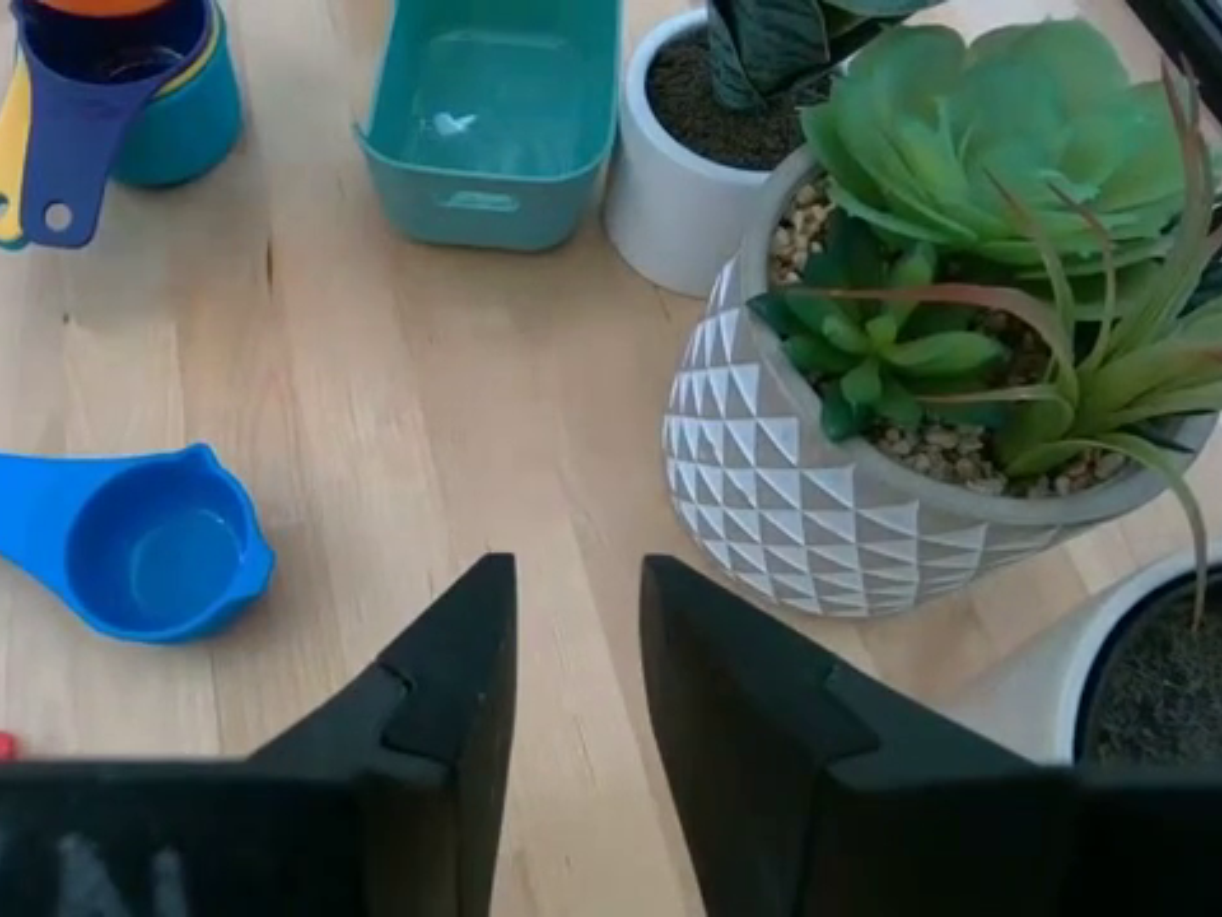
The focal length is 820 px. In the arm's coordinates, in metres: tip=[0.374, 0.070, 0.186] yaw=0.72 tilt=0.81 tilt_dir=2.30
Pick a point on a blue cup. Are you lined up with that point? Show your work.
Blue cup: pixel (126, 541)
Spot straight below the gripper: (544, 746)
Error right in the image ≈ -0.152 m
Error up in the image ≈ 0.069 m
Image right, in the arm's axes = (cos(yaw), sin(yaw)) = (cos(0.72), sin(0.72)) = (0.752, 0.659)
Image up, in the arm's axes = (-sin(yaw), cos(yaw)) = (-0.659, 0.752)
Move = error right · image right + error up · image up = -0.152 · (0.752, 0.659) + 0.069 · (-0.659, 0.752) = (-0.160, -0.048) m
Goal = tip + move = (0.374, 0.070) + (-0.160, -0.048) = (0.214, 0.022) m
Length of the move = √((-0.160)² + (-0.048)²) = 0.167 m
Lined up (within 0.02 m)? 0.167 ≥ 0.02, so no
